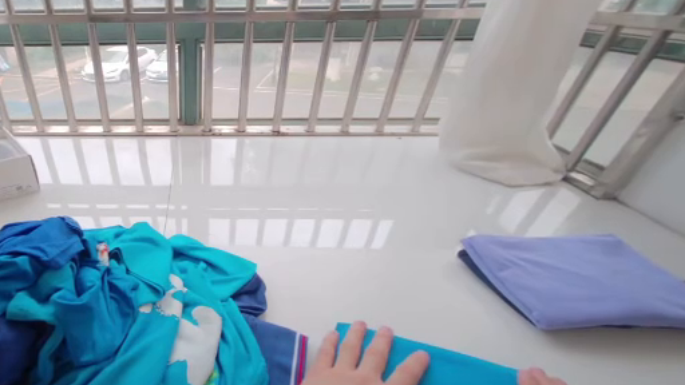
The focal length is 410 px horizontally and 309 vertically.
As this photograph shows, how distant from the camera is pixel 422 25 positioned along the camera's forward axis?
3.733ft

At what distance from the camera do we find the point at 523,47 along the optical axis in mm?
1061

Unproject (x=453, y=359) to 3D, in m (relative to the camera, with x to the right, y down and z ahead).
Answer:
(0.096, 0.216, 0.495)

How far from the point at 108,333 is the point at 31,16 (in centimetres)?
101.4

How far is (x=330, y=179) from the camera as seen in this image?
1.43 metres

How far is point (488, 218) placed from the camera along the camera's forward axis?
150.8 centimetres

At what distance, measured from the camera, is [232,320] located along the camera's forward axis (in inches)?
17.81

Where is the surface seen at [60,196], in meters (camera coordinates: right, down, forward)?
(-0.982, 0.032, 1.258)

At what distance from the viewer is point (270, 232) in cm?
154.9

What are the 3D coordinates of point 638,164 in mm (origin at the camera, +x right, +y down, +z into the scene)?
(525, -78, 1064)

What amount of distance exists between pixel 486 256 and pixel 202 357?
0.41m

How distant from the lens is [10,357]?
306mm

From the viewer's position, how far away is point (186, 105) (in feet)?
3.69

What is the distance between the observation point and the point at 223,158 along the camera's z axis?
125.4cm
